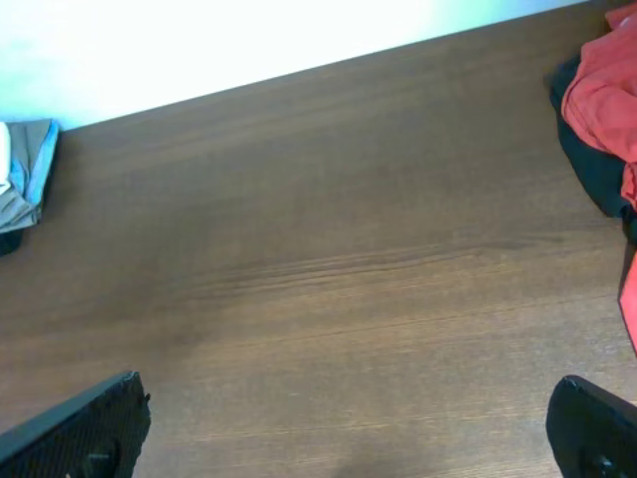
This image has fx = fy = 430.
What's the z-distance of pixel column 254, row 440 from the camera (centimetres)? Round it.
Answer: It's roughly 48 centimetres from the lens.
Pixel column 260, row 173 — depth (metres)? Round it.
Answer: 0.67 metres or so.
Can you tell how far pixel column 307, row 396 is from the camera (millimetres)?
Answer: That's 483 millimetres.
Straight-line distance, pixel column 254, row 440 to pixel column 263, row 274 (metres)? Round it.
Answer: ~0.20 metres
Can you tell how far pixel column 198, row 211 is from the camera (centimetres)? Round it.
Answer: Roughly 67 centimetres.
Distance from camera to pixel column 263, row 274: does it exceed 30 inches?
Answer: no
